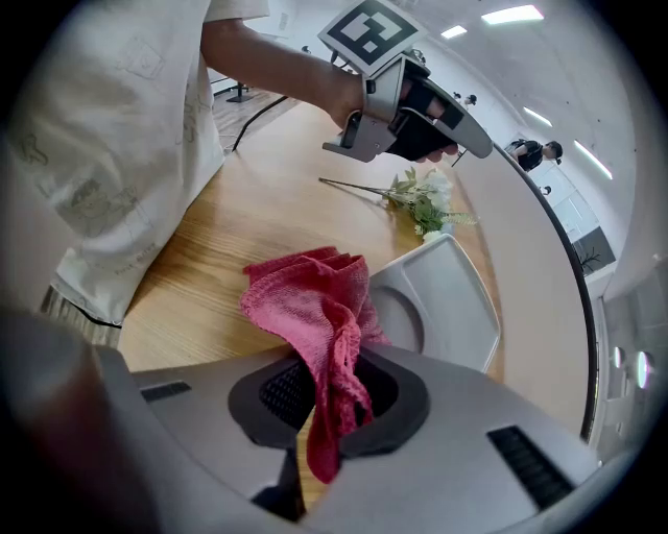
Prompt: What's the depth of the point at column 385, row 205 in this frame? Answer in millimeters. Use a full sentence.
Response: In this image, the depth of the point at column 385, row 205 is roughly 341 mm.

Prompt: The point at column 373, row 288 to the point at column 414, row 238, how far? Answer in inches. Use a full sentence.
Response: The distance separating the point at column 373, row 288 and the point at column 414, row 238 is roughly 9.4 in.

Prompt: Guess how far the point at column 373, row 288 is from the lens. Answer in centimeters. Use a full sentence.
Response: The camera sees the point at column 373, row 288 at a depth of 14.8 cm.

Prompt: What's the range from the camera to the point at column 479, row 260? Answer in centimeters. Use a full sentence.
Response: The depth of the point at column 479, row 260 is 38.8 cm.

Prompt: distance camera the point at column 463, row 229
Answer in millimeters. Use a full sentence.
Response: Looking through the camera, the point at column 463, row 229 is about 423 mm away.

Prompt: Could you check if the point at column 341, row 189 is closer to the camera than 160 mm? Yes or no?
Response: No

